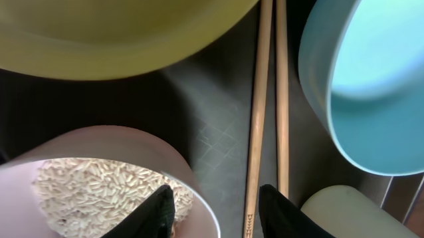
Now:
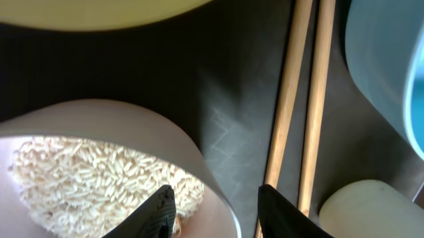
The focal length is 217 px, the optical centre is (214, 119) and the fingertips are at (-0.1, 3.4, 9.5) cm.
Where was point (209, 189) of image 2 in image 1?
[197, 196]
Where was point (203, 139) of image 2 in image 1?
[191, 154]
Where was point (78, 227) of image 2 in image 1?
[87, 231]
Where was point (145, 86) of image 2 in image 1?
[142, 114]
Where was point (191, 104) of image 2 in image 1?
[179, 127]
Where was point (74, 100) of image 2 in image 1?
[85, 127]
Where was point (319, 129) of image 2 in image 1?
[287, 142]
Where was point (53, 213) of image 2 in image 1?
[67, 220]
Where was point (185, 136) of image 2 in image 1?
[176, 152]
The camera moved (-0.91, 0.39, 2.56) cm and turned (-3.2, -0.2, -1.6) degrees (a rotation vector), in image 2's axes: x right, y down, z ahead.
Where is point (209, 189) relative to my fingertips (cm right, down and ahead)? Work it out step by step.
In image 1: (197, 196)
Lens distortion: small
With the camera's turn undone = (197, 196) rotated by (3.2, 0.2, 1.6) degrees = (196, 182)
Disparity in x = 196 - 209 = -13 px
Pixels from centre = 196 - 214 = -18 px
Depth = (focal length * move right - pixels from centre * move ahead) / disparity = (217 * (-0.91) - (-18) * 2.56) / (-13) = (-197.47 - (-46.08)) / (-13) = -151.39 / (-13) = 11.6 cm
Right of the camera = (x - centre x) * depth / focal length = (209 - 214) * 11.6 / 217 = -0.3 cm
Down from the camera = (y - centre y) * depth / focal length = (189 - 119) * 11.6 / 217 = 3.7 cm
Offset = (right, down, depth) - fingertips = (-0.3, 3.7, 11.6) - (-0.1, 3.4, 9.5) = (-0.2, 0.3, 2.1) cm
Between the fingers? no
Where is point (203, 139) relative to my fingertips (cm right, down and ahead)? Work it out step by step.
In image 1: (191, 154)
Lens distortion: small
With the camera's turn undone = (191, 154) rotated by (3.2, 0.2, 1.6) degrees = (191, 141)
Disparity in x = 191 - 203 = -12 px
Pixels from centre = 191 - 214 = -23 px
Depth = (focal length * move right - pixels from centre * move ahead) / disparity = (217 * (-0.91) - (-23) * 2.56) / (-12) = (-197.47 - (-58.88)) / (-12) = -138.59 / (-12) = 11.5 cm
Right of the camera = (x - centre x) * depth / focal length = (203 - 214) * 11.5 / 217 = -0.6 cm
Down from the camera = (y - centre y) * depth / focal length = (139 - 119) * 11.5 / 217 = 1.1 cm
Offset = (right, down, depth) - fingertips = (-0.6, 1.1, 11.5) - (-0.1, 3.4, 9.5) = (-0.5, -2.3, 2.0) cm
Between the fingers? no
